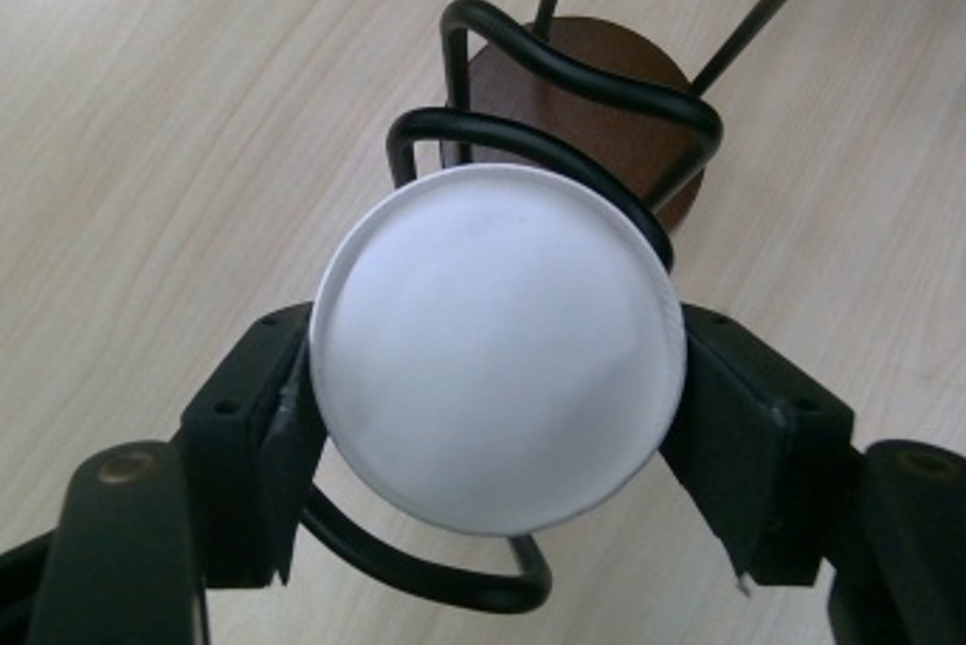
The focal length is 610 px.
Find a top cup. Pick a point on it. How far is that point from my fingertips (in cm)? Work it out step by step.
Where the fingertips would meet: at (483, 348), depth ≈ 11.4 cm
Top cup: at (497, 347), depth ≈ 8.5 cm
Ahead = object depth − fingertip depth = 8.5 − 11.4 = -2.9 cm
Right of the fingertips ≈ -0.1 cm
Down from the fingertips ≈ -0.2 cm
Straight-line distance = √(ahead² + right² + down²) = √((-2.9)² + (-0.1)² + (-0.2)²) = 2.9 cm
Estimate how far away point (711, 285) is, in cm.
24.7
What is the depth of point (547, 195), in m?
0.086
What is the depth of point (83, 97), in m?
0.265
